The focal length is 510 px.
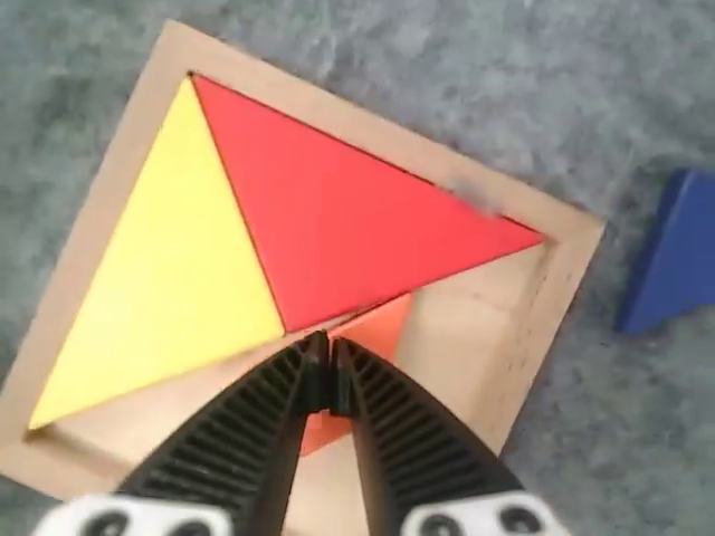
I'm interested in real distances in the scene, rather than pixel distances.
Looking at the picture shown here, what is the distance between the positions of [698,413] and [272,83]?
5.80 inches

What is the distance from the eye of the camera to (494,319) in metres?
0.14

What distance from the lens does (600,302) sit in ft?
0.46

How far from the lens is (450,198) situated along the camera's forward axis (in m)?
0.13

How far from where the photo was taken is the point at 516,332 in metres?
0.13

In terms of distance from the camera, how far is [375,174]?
13.2cm

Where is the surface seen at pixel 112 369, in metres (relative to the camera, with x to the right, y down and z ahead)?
(-0.063, 0.028, 0.134)

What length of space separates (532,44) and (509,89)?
0.045 ft

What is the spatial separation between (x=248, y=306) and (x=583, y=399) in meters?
0.10

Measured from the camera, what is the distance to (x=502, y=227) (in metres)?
0.13

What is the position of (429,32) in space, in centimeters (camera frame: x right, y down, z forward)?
(2.1, -6.3, 13.9)

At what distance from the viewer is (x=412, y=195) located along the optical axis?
0.432 ft

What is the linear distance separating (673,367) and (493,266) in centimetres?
5.9

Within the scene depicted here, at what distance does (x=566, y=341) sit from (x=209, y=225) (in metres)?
0.10

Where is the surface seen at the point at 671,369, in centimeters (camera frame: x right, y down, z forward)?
(8.9, 3.0, 14.1)

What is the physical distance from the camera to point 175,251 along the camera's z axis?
0.434ft

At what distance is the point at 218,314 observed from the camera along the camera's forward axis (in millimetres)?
132

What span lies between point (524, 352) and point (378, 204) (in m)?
0.05
